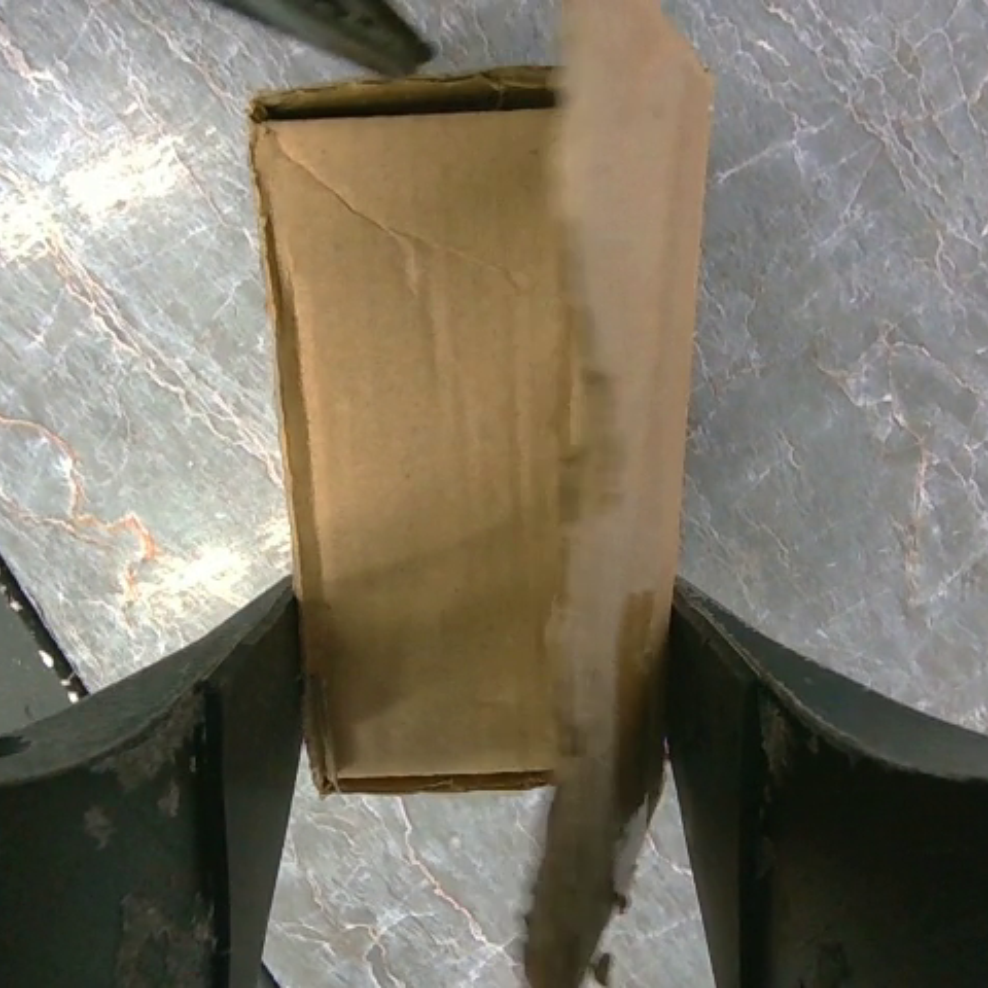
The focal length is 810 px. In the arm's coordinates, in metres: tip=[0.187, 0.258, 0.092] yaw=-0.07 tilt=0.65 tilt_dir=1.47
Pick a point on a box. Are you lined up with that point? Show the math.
Box: at (484, 309)
Spot straight below the gripper: (480, 593)
Offset right in the image ≈ 0.000 m
Offset up in the image ≈ 0.051 m
Image right, in the arm's axes = (cos(yaw), sin(yaw)) = (cos(-0.07), sin(-0.07)) = (0.998, -0.070)
Image up, in the arm's axes = (-sin(yaw), cos(yaw)) = (0.070, 0.998)
Move = offset right · image right + offset up · image up = 0.000 · (0.998, -0.070) + 0.051 · (0.070, 0.998) = (0.004, 0.051) m
Goal = tip + move = (0.187, 0.258) + (0.004, 0.051) = (0.191, 0.309) m
Distance to move = √(0.004² + 0.051²) = 0.051 m
Lined up (within 0.02 m)? 0.051 ≥ 0.02, so no
